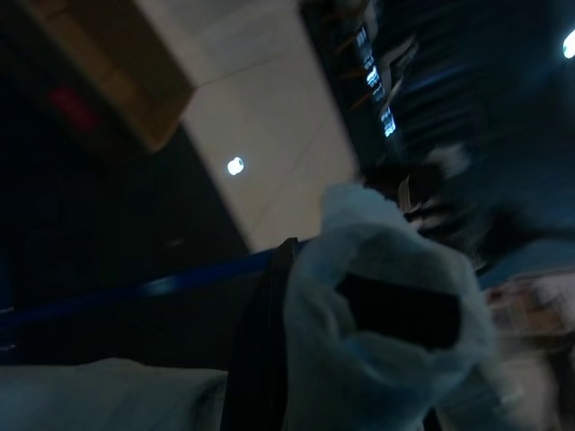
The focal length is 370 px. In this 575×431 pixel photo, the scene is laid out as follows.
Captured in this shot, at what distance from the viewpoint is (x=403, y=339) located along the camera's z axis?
12.2 cm

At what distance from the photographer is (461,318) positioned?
11.2 cm

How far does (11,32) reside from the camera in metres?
0.570

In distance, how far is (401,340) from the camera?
122 millimetres
